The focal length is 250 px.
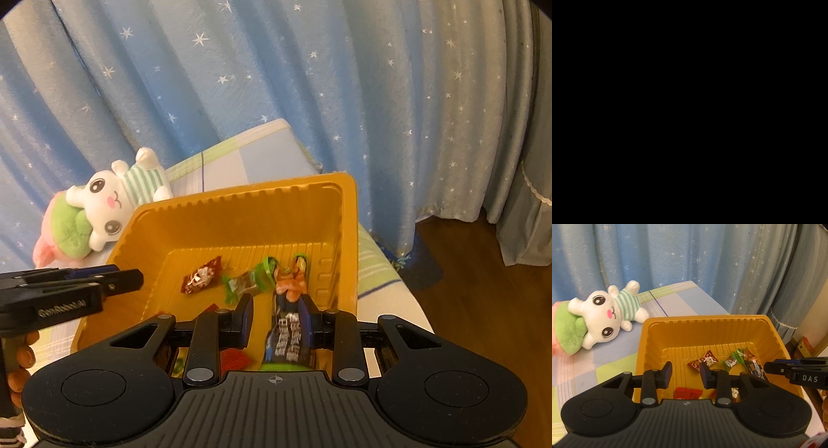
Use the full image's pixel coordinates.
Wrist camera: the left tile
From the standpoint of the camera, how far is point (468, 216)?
952 millimetres

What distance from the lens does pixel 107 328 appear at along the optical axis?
0.235m

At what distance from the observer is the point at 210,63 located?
0.419 metres

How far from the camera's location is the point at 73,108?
1.174 ft

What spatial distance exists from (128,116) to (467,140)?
1068mm

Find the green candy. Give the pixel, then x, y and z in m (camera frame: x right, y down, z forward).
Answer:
[241,284], at (-0.032, 0.043, 0.242)

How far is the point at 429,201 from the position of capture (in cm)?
100.8

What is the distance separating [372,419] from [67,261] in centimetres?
53.1

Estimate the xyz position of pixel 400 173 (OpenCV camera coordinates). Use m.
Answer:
(0.369, -0.194, 0.685)

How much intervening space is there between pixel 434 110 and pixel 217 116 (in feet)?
2.259

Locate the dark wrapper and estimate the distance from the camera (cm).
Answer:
(288,339), 18.9 cm

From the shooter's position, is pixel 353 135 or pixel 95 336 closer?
pixel 95 336

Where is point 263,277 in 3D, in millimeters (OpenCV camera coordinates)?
(-11, 36, 240)

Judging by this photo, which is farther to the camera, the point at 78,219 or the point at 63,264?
the point at 63,264

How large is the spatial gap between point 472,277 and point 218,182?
105.1 cm

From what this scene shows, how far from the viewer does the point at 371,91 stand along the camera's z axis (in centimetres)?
54.9

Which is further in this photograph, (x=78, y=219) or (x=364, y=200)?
(x=364, y=200)

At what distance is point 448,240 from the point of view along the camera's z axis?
985 mm

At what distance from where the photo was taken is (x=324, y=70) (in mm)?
521
